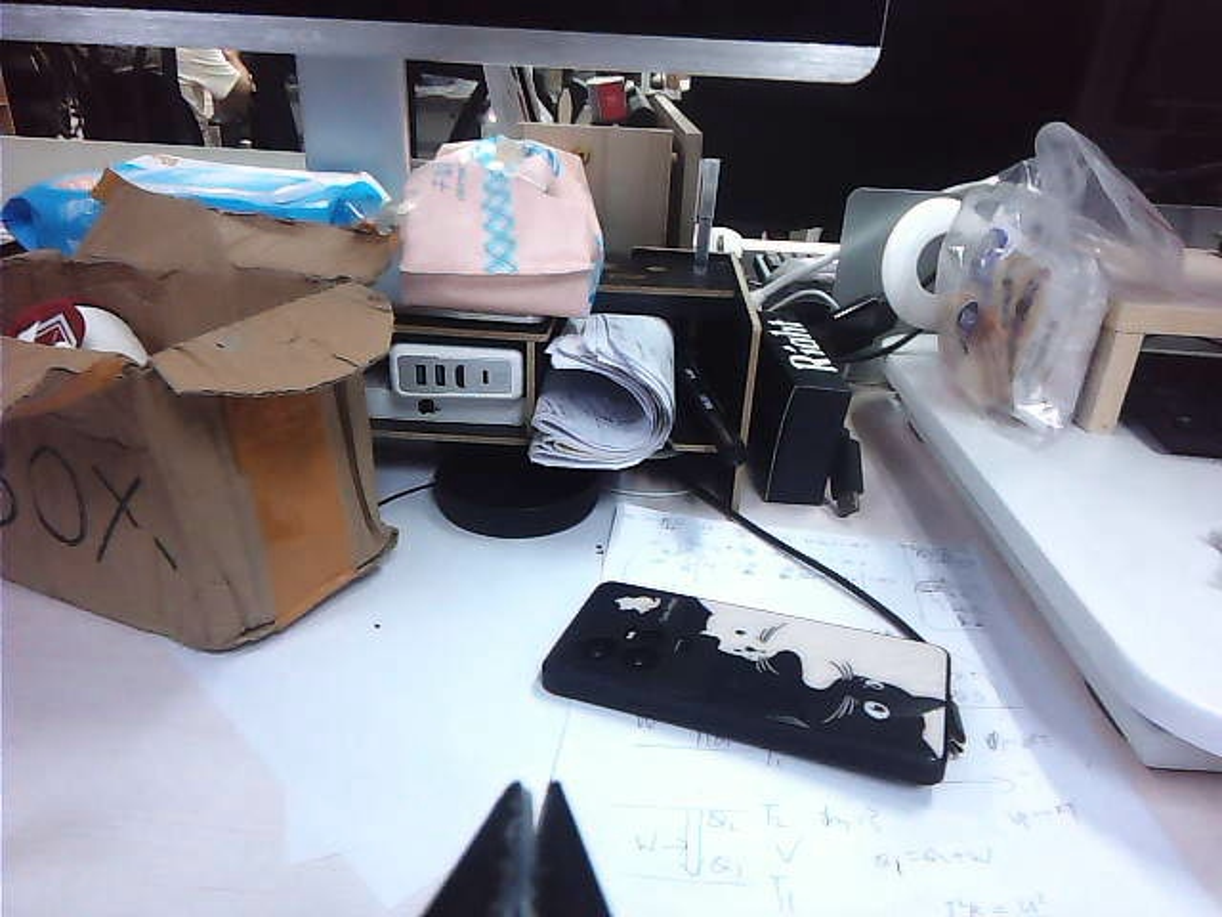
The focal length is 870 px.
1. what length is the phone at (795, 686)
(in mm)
about 164 mm
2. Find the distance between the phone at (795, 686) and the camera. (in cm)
about 36.4 cm
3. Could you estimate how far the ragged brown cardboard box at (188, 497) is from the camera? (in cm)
about 34.8 cm
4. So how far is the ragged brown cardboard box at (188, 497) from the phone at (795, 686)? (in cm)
about 25.9 cm
